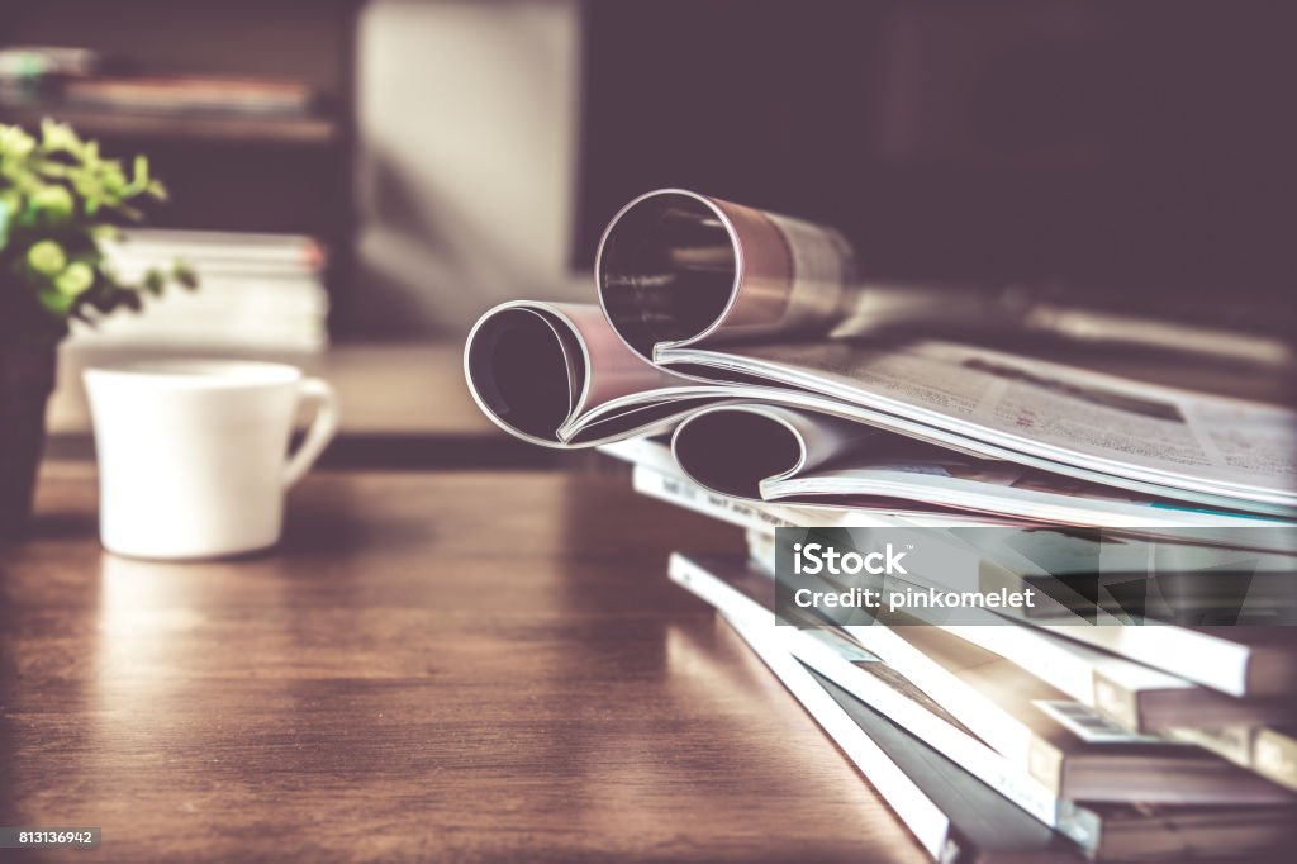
[request] How far back from the lens is the spot at (1286, 537)?
(A) 57 cm
(B) 108 cm
(C) 16 cm
(D) 31 cm
[reply] A
[request] The spot at (912, 618) or the white ceramic mug: which one is nearer the camera?
(A) the white ceramic mug
(B) the spot at (912, 618)
[reply] B
[request] I need the actual distance from the mug handle at (316, 430) to the spot at (1286, 537), not the on-screen one.
(A) 46 cm
(B) 22 cm
(C) 11 cm
[reply] A
[request] From the camera, how far is the mug handle?
(A) 84 cm
(B) 13 cm
(C) 46 cm
(D) 25 cm
[reply] A
[request] Camera-to-spot at (179, 406) range?
(A) 223 cm
(B) 130 cm
(C) 385 cm
(D) 75 cm
[reply] D
